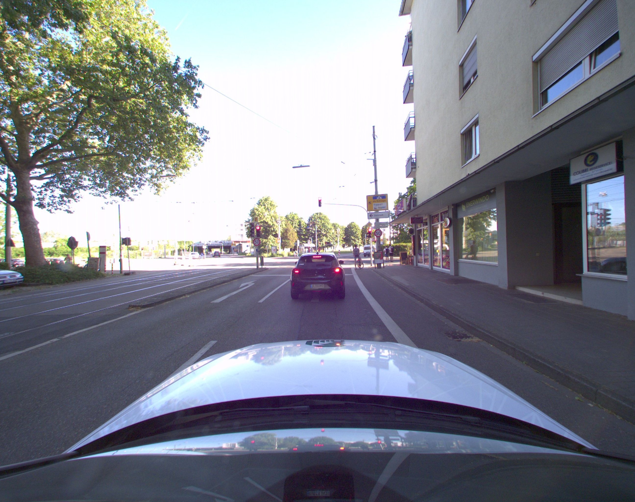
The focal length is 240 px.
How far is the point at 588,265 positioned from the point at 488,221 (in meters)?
4.28

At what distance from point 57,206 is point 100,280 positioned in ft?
26.3

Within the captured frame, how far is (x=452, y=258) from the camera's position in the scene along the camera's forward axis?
35.1ft

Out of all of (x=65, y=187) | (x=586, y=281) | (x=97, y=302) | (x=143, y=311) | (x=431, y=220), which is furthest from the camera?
(x=65, y=187)

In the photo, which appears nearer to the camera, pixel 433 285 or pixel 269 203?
pixel 433 285

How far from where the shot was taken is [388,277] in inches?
443

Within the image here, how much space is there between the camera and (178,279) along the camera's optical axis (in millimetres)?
13346

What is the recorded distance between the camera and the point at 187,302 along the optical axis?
712 centimetres

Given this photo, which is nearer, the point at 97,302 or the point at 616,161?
the point at 616,161

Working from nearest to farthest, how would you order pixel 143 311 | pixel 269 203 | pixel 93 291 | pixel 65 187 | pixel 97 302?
pixel 143 311 < pixel 97 302 < pixel 93 291 < pixel 65 187 < pixel 269 203

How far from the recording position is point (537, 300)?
557 centimetres

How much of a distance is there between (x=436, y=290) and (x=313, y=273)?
391 centimetres

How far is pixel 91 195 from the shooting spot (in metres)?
22.8

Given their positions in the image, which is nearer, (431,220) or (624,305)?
(624,305)

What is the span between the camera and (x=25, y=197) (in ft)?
45.9

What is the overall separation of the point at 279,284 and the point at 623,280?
31.2ft

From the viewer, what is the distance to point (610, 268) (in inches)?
176

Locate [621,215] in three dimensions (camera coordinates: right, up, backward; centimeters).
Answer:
(514, 58, -407)

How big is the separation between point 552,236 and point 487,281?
2.20m

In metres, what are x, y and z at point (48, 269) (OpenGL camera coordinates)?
(-15.92, -1.18, -13.82)

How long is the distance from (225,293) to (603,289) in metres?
9.66

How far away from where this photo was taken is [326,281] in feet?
23.1

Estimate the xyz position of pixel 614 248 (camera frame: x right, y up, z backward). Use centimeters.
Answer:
(538, 2, -436)
